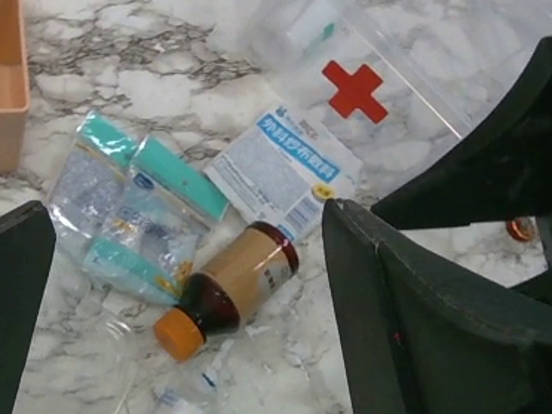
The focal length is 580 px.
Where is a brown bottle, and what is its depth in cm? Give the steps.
Pixel: (224, 294)
Edge pixels: (164, 346), (287, 238)
Size in pixels = √((287 - 164)² + (346 - 238)²) = 164 px
Real size ≈ 10.1 cm
Distance = focal length × real size / size in pixels = 580 × 10.1 / 164 = 35.7 cm
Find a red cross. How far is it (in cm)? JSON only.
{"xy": [355, 88], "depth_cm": 42.3}
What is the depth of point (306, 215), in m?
0.42
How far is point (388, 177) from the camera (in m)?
0.46
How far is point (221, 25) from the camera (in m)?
0.49
